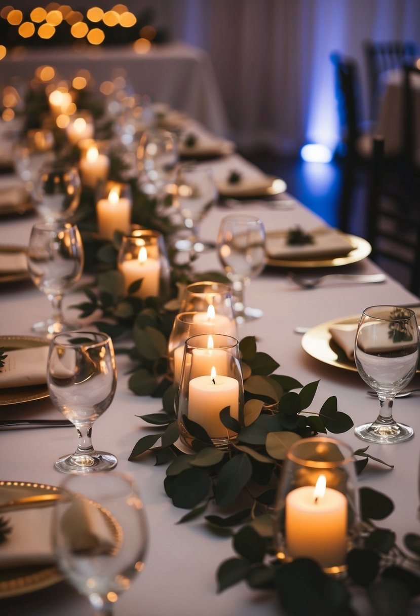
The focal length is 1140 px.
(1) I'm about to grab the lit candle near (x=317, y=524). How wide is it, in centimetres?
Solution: Approximately 6.0 centimetres
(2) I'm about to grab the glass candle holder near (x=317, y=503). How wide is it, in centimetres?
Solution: Approximately 7.9 centimetres
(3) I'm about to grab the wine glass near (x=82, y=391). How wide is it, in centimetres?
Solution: Approximately 7.4 centimetres
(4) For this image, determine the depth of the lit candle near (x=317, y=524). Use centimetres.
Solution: Approximately 108.5 centimetres
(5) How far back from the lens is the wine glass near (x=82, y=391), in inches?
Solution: Approximately 50.7 inches
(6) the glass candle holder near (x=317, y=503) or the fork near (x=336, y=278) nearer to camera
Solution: The glass candle holder
